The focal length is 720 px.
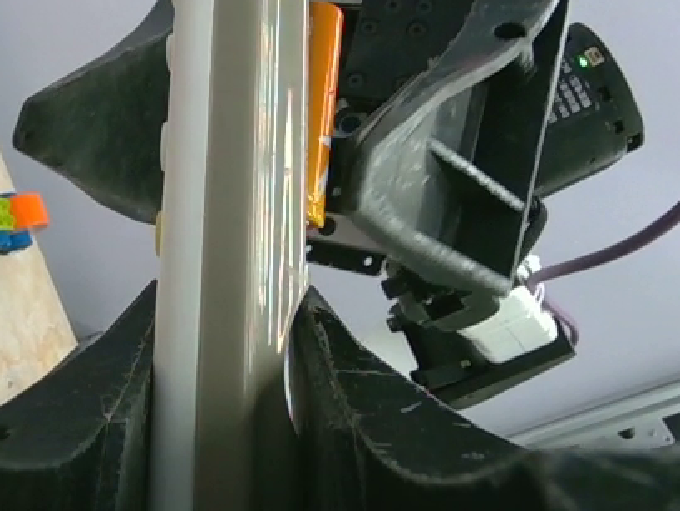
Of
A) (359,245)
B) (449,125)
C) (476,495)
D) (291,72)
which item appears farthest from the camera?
(359,245)

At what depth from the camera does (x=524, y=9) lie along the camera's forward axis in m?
0.189

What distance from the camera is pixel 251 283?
0.099 m

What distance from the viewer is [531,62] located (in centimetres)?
19.5

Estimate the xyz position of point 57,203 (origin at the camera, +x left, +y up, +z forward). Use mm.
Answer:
(340, 61, 825)

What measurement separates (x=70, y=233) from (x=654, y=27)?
70.6 centimetres

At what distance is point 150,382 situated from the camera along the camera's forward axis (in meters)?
0.094

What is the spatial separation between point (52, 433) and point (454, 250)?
0.376 feet

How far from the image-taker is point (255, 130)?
10.2cm

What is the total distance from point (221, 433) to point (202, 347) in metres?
0.011

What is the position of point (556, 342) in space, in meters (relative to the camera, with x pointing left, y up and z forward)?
(-0.153, -0.061, 0.554)

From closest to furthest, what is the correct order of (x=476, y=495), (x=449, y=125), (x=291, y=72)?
(x=476, y=495)
(x=291, y=72)
(x=449, y=125)

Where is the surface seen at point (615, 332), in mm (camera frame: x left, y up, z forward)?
(-315, -87, 897)

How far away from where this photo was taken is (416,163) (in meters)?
0.153

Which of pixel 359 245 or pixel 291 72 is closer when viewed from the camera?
pixel 291 72

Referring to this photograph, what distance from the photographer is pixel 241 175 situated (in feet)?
0.328

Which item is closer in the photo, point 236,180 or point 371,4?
point 236,180

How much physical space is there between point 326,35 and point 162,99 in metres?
0.074

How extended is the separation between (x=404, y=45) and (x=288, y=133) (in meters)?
0.117

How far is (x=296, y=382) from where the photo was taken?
112mm

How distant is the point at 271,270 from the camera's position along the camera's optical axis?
0.103m

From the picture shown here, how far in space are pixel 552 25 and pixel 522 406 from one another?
76.4 centimetres

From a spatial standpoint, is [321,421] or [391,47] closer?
[321,421]
